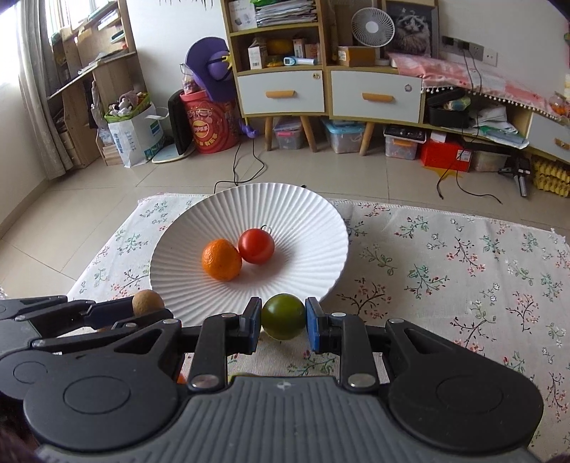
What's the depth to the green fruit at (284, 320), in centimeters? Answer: 12.7
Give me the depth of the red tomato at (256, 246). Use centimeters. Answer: 26.9
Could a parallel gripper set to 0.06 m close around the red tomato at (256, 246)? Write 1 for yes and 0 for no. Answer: 1
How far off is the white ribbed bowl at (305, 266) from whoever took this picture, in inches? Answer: 10.1
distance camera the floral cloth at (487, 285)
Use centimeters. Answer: 23.0
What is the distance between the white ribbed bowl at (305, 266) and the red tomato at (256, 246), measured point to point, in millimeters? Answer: 54
